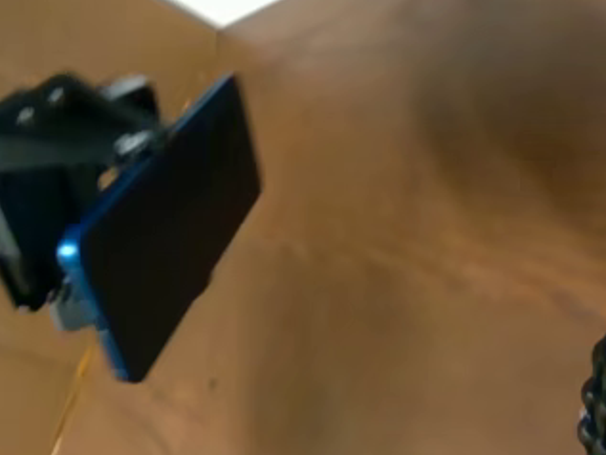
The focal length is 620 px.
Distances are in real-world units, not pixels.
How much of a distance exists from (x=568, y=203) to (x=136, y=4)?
2.618 ft

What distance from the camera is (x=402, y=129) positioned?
526 millimetres

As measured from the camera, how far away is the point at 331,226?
557 millimetres

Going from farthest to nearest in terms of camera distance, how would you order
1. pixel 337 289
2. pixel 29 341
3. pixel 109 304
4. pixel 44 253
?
1. pixel 29 341
2. pixel 337 289
3. pixel 44 253
4. pixel 109 304

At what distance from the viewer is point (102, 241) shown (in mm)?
220

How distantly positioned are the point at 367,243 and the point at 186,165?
10.21 inches

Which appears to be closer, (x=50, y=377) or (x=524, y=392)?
(x=524, y=392)

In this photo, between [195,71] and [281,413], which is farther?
[195,71]

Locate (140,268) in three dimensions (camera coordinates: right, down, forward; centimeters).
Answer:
(-6.5, 1.6, 24.5)

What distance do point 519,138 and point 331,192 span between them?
198 millimetres

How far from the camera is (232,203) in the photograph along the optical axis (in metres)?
0.321

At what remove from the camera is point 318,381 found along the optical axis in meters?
0.497

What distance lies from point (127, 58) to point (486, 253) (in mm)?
736

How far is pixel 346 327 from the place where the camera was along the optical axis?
1.619 feet

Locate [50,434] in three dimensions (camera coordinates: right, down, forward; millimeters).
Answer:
(-399, 327, 965)

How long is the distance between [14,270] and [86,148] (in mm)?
80

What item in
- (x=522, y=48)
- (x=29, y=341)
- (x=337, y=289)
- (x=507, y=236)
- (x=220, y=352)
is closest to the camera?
(x=507, y=236)

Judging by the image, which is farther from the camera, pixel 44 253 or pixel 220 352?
pixel 220 352

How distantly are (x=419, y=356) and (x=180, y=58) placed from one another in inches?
29.01

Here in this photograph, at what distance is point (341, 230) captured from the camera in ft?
1.784

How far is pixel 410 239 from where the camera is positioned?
469 mm

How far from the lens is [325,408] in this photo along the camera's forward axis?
1.575 ft

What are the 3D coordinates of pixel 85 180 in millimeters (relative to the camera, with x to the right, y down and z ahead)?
(-113, -24, 314)
